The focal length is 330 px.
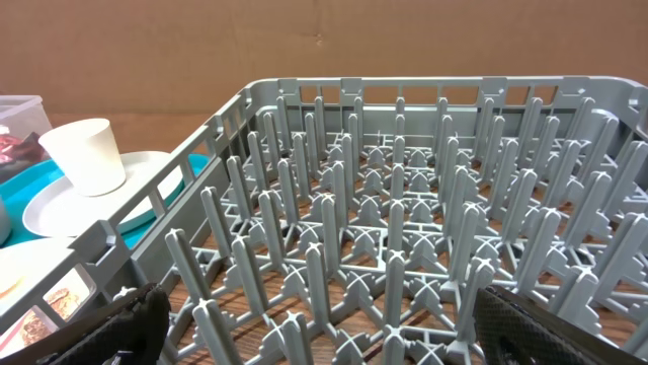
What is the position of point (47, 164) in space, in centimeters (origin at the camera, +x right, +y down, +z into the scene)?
(-43.1, -2.5, 51.1)

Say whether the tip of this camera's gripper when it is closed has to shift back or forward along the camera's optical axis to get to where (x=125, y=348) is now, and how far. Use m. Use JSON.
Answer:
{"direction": "back", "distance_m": 0.017}

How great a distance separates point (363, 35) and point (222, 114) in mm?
285

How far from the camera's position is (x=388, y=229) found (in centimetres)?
32.6

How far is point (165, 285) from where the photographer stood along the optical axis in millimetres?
297

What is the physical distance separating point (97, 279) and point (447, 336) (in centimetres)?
25.3

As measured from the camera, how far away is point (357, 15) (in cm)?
52.5

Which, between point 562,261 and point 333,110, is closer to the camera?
point 562,261

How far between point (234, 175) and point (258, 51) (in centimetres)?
35.4

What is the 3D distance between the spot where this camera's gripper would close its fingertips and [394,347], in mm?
162

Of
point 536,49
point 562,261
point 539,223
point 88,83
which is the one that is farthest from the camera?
point 88,83

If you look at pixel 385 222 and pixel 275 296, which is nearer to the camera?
pixel 275 296

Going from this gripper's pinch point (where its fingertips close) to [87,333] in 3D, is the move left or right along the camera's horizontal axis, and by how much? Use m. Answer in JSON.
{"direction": "left", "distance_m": 0.046}

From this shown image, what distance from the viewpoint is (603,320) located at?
0.25 metres

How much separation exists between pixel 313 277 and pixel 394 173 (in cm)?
18.2

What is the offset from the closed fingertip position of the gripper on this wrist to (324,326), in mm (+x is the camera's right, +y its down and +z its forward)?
(3, 79, 162)

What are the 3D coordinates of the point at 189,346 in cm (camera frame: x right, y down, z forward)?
(-9.8, 12.4, 24.5)

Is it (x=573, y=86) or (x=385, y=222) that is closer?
(x=385, y=222)

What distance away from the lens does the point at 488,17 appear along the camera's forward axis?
0.49m

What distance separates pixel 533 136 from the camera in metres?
0.43

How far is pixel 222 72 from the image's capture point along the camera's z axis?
63.0cm

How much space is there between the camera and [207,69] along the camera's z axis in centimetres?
63.4

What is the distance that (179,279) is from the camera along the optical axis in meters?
0.31

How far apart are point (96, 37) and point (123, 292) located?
617mm

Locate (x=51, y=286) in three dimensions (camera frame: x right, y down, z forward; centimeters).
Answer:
(-16.8, 6.6, 20.2)

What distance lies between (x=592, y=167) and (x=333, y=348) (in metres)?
0.34

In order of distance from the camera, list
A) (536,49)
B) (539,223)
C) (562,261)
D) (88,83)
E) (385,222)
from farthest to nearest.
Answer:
(88,83), (536,49), (385,222), (562,261), (539,223)
